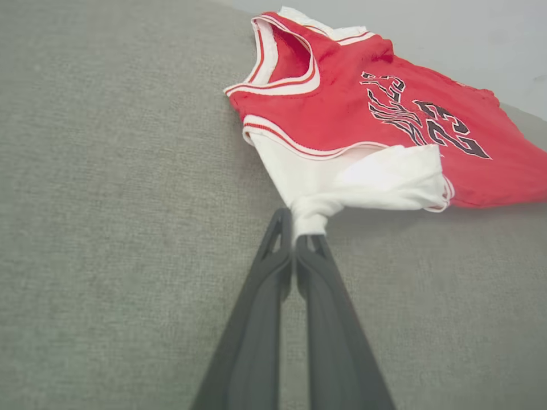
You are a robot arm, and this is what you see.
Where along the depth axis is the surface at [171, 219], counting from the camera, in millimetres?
187 millimetres or so.
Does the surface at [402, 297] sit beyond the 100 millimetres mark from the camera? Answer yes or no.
yes
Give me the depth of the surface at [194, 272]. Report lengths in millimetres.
About 177 millimetres from the camera.
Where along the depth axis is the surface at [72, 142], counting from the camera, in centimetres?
It's roughly 19.7 centimetres from the lens.
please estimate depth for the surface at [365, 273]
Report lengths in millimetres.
That's 202 millimetres.
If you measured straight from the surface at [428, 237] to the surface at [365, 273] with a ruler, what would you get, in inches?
I'd say 2.9 inches.
